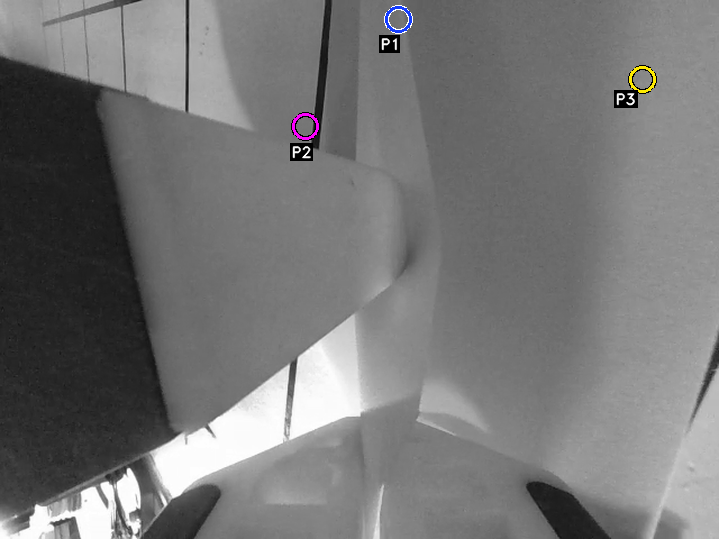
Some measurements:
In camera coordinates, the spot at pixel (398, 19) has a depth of 9 cm.
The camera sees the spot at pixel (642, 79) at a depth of 6 cm.
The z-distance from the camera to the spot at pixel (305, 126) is 13 cm.
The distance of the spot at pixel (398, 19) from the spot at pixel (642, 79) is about 5 cm.
